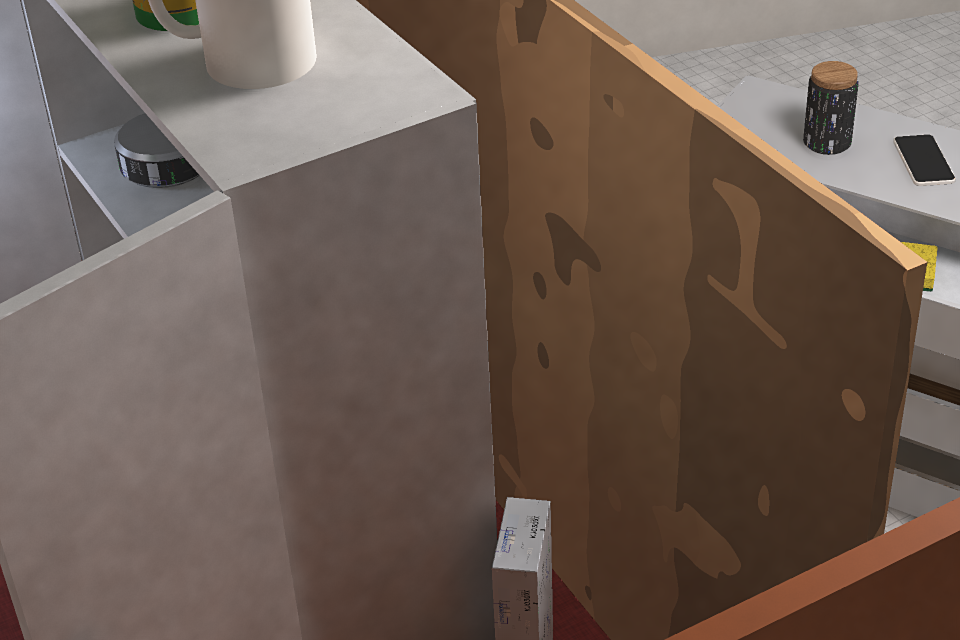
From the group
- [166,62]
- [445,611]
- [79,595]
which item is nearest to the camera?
[79,595]

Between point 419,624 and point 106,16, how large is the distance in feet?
1.937

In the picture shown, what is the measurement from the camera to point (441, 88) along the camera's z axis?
120.6cm

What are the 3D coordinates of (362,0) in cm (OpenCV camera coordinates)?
(-15.1, -41.1, 212.0)

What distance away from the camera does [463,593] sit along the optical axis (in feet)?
4.858

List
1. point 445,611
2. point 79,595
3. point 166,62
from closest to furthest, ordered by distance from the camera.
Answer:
point 79,595 < point 166,62 < point 445,611

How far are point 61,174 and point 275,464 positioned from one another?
45.5 cm

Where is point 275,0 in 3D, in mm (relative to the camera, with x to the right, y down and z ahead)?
(-146, -229, 1178)

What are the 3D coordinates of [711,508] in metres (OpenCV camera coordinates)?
(0.243, 0.198, 1.727)

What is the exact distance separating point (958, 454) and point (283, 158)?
1.875m

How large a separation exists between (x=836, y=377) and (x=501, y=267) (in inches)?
25.79

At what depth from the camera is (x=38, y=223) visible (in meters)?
1.584

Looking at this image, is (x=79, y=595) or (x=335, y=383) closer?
(x=79, y=595)

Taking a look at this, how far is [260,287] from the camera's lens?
46.11 inches

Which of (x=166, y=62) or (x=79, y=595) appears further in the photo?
(x=166, y=62)

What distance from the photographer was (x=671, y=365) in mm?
1698

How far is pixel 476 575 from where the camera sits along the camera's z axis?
4.845 feet

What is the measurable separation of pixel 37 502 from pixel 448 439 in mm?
376

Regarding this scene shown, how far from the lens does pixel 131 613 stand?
1215mm

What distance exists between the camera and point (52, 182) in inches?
61.50

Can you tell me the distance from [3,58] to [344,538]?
1.749 ft

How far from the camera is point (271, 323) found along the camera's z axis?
119.4cm
